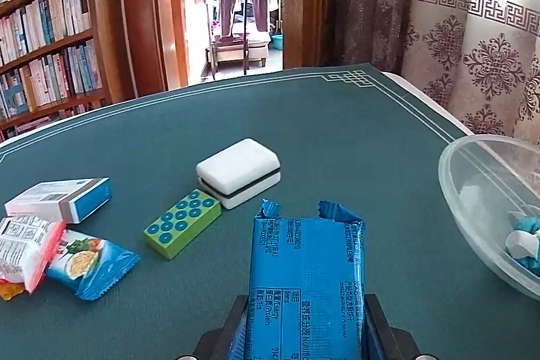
> Does the white case at 239,173 surpass 16 centimetres in width? Answer yes or no.
No.
> Estimate, in the real 3D scene, the distance from the white case at 239,173 to the green studded block at 181,230. Use a full sentence.
Going straight from the white case at 239,173 to the green studded block at 181,230 covers 6.5 centimetres.
> Tell me how far it is between the blue snack packet at 307,302 and the white-blue box at 60,199. Use a full sentence.
As the crow flies, the blue snack packet at 307,302 to the white-blue box at 60,199 is 23.2 centimetres.
> depth check: the blue snack packet at 307,302 vs the white case at 239,173, which is farther
Use a full sentence.
Comparing how far the blue snack packet at 307,302 and the white case at 239,173 are from the camera, the farther is the white case.
